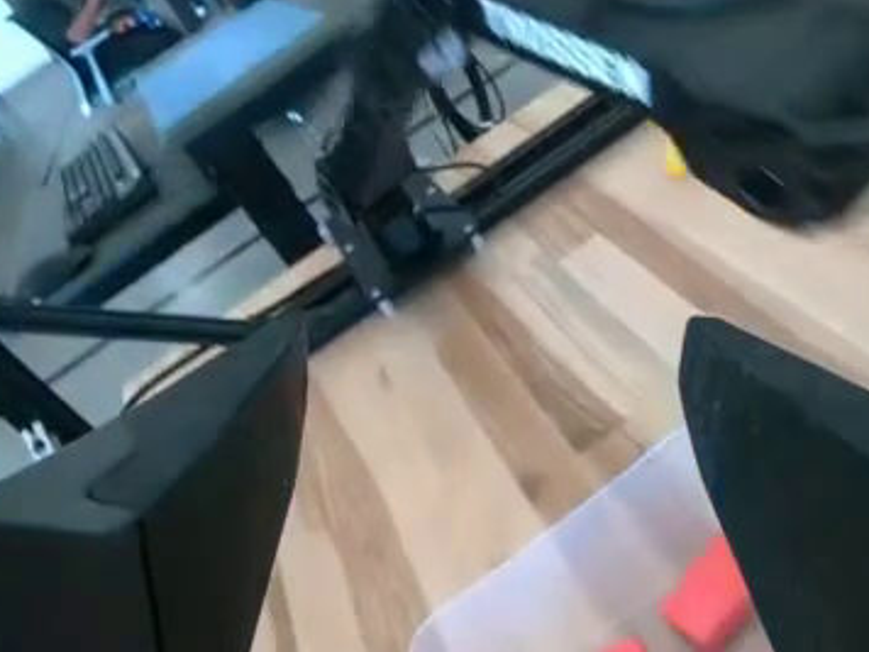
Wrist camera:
With the gripper as reference, the small red block at (701, 606) sits to the right.
In the end effector frame, the vertical misalignment between the approach axis and the small red block at (701, 606) is 26 cm down.
The small red block at (701, 606) is at a depth of 39 cm.
